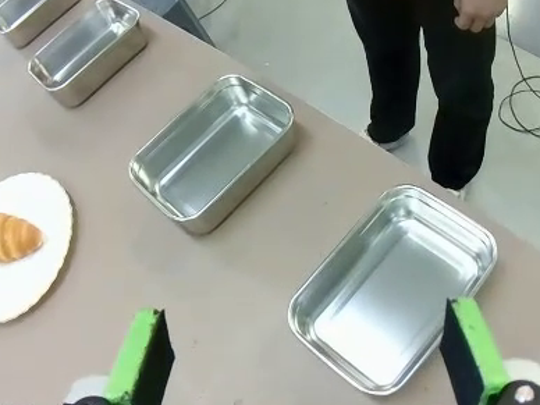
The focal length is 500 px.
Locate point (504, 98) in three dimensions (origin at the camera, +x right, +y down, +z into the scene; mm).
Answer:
(806, -353, 1572)

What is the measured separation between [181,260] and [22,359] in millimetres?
239

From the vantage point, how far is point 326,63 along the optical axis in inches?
73.83

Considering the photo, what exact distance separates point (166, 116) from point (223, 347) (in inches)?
13.06

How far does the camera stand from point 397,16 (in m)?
1.059

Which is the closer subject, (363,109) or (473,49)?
(473,49)

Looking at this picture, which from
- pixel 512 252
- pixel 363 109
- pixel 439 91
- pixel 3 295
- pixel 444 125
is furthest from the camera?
pixel 363 109

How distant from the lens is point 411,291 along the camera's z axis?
48.2 cm

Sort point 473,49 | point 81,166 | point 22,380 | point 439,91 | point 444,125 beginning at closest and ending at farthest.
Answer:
point 22,380, point 81,166, point 473,49, point 439,91, point 444,125

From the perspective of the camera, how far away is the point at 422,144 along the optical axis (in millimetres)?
1582

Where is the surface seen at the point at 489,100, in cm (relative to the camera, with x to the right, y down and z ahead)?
(52.3, -23.9, 110.5)

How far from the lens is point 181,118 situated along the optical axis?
1.955 feet

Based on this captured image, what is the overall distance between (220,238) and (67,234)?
204mm

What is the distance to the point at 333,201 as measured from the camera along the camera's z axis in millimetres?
551

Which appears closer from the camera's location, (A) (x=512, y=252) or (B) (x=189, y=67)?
(A) (x=512, y=252)

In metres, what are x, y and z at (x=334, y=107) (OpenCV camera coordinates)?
(0.230, -0.336, 1.756)

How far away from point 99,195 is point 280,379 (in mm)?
336

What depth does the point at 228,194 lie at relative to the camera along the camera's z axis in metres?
0.537

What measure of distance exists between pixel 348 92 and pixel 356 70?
0.114 metres

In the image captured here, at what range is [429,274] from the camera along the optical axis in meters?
0.485

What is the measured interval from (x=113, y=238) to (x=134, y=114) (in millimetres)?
194

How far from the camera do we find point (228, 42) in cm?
206.5

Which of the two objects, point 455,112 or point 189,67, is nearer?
point 189,67
